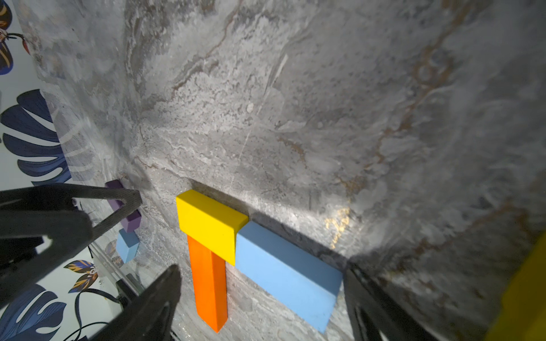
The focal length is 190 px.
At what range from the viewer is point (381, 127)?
73 mm

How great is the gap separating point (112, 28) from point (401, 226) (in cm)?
25.0

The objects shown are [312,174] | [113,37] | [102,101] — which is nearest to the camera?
[312,174]

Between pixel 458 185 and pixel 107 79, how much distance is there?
10.89 inches

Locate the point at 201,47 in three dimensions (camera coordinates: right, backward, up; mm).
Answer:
(-39, -117, 68)

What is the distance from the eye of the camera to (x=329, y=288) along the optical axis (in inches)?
3.55

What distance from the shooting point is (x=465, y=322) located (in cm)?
7.4

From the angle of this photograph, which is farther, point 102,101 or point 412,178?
point 102,101

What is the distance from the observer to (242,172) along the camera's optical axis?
0.405ft

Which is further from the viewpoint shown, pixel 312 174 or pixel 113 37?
pixel 113 37

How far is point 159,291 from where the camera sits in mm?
76

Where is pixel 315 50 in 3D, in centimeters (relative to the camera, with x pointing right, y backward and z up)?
(2.1, -8.0, 4.5)

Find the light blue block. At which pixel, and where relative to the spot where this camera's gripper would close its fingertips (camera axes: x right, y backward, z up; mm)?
(283, 266), offset (9, -5, 2)

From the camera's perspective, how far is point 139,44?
0.498 feet

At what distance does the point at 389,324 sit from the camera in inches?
2.50

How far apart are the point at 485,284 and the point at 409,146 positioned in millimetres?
52

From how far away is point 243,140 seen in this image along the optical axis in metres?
0.116
